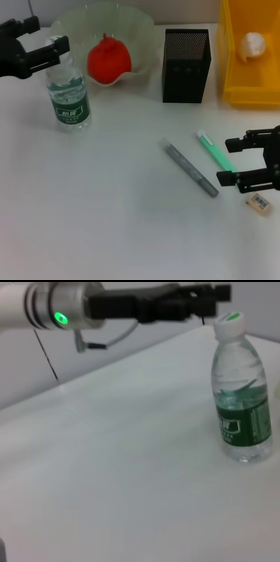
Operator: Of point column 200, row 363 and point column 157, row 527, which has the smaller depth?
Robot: point column 157, row 527
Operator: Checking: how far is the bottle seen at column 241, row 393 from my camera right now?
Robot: 15.3 inches
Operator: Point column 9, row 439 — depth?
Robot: 26.7 inches
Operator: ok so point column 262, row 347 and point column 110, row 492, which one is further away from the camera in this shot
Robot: point column 262, row 347
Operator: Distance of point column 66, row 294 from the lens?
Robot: 16.9 inches
